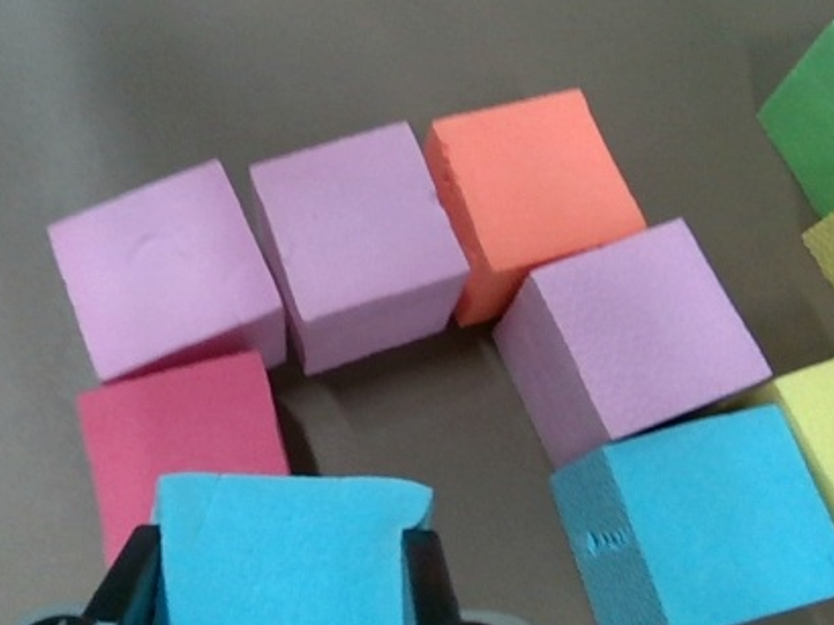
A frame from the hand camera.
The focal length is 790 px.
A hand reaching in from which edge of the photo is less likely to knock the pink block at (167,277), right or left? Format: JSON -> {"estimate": "right"}
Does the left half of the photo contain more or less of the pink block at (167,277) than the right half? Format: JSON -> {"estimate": "more"}
